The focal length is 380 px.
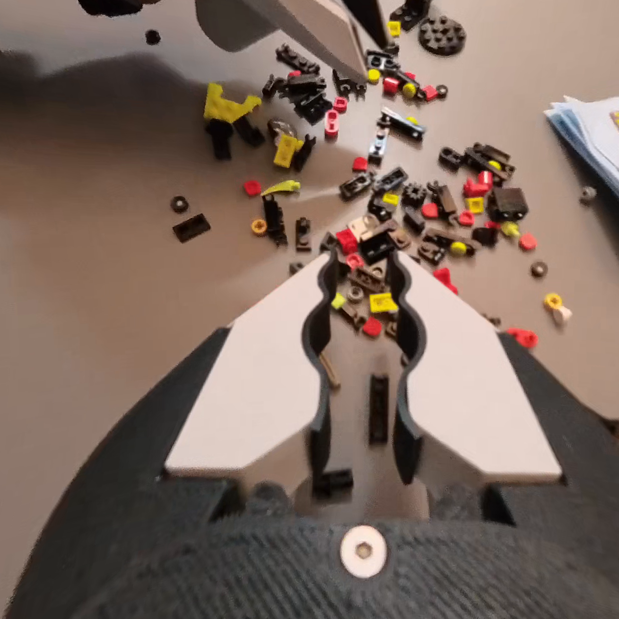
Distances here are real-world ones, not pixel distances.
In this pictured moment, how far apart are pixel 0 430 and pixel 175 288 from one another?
85 mm

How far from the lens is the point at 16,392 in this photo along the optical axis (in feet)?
0.600

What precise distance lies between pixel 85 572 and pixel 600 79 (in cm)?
33.5

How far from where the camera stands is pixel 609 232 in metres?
0.188

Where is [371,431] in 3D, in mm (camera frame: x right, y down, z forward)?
(29, 52, 165)

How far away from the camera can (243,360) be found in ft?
0.291

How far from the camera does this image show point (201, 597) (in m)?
0.050

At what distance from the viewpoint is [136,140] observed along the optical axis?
0.716 feet

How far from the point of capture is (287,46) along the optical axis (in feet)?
0.750

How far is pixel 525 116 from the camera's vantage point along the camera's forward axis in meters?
0.213

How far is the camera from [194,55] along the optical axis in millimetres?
236

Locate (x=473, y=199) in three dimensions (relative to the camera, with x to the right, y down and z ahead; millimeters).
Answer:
(91, -61, 193)

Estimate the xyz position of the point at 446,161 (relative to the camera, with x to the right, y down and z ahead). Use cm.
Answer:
(8.0, -8.5, 20.2)

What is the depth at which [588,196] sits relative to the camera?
0.189 m
